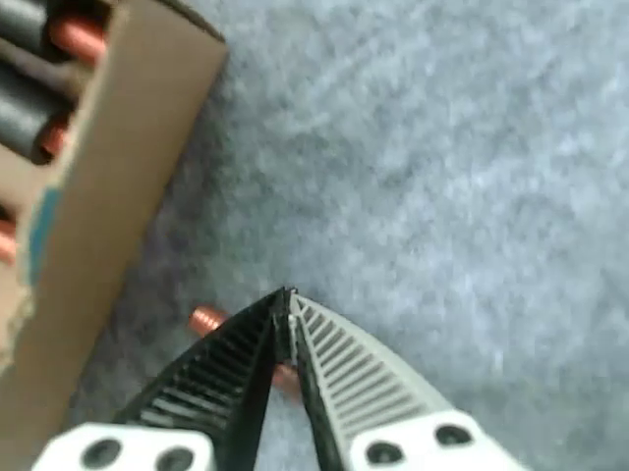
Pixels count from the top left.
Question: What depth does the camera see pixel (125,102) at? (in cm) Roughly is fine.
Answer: 7cm or so.

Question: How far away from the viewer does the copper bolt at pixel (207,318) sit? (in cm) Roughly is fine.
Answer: 12cm, roughly.

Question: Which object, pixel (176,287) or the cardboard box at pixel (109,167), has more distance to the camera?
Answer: Pixel (176,287) is further away.

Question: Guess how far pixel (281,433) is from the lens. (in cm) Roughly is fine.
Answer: I'd say 13cm.

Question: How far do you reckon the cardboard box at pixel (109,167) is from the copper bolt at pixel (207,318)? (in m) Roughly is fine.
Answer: roughly 0.06m

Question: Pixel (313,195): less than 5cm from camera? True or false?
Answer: false

